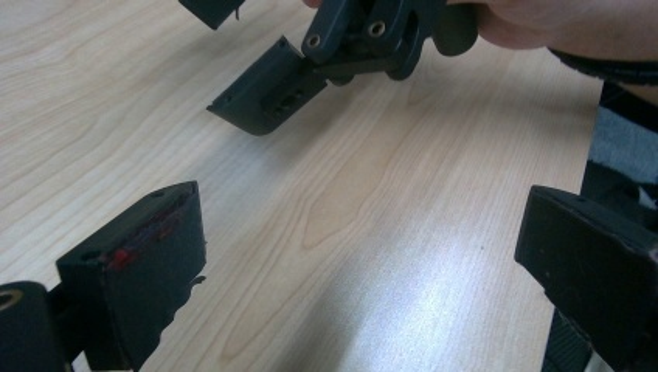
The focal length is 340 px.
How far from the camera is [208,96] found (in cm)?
20.4

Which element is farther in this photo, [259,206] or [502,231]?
[502,231]

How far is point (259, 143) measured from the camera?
0.638ft

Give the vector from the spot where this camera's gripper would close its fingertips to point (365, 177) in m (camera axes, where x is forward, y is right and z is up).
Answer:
(0.084, 0.012, 0.013)

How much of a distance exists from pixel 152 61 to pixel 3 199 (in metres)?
0.108

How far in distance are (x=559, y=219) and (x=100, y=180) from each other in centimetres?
18.8

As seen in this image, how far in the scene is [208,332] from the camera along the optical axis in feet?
0.465

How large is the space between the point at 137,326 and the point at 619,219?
9.8 centimetres

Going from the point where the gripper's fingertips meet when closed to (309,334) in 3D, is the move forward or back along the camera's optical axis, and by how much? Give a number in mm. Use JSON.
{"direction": "forward", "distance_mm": 36}

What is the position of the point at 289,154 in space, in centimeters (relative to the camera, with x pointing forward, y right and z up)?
(19.5, -2.3, 1.9)

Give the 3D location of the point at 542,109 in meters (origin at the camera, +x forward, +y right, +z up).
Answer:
(0.261, 0.166, 0.060)

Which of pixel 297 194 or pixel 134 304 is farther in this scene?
pixel 297 194

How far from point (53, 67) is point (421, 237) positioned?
0.230 m

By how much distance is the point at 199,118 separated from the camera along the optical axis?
195 millimetres

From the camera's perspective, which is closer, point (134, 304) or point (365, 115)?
point (134, 304)

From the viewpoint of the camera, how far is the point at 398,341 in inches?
6.09

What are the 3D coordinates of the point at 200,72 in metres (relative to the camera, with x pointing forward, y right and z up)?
(0.212, -0.081, 0.072)

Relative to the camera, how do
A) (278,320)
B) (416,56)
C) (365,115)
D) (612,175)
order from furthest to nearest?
(612,175) → (365,115) → (278,320) → (416,56)

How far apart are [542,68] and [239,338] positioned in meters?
0.313

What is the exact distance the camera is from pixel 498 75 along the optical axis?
27.2 cm

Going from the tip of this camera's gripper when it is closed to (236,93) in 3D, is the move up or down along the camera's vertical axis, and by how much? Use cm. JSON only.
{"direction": "up", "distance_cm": 4.1}

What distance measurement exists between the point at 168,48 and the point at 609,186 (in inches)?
13.81

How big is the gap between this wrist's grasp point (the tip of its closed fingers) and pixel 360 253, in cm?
6.6

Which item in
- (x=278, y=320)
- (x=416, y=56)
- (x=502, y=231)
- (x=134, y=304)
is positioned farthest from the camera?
(x=502, y=231)

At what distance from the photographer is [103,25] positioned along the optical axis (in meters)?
0.215

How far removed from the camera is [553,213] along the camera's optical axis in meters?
0.078

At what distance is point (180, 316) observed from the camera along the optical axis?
0.143 metres
